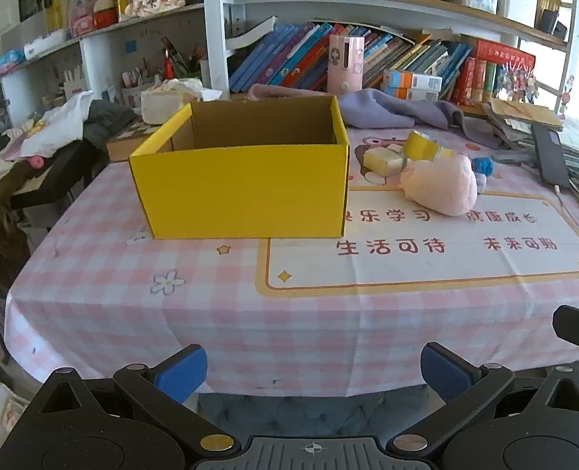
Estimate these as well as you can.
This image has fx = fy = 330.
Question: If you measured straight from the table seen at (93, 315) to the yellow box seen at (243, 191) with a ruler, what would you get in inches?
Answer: 8.8

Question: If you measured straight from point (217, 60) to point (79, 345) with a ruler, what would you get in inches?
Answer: 25.6

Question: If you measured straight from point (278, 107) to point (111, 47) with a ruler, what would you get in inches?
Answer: 30.4

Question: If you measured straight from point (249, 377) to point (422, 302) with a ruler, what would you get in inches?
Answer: 8.7

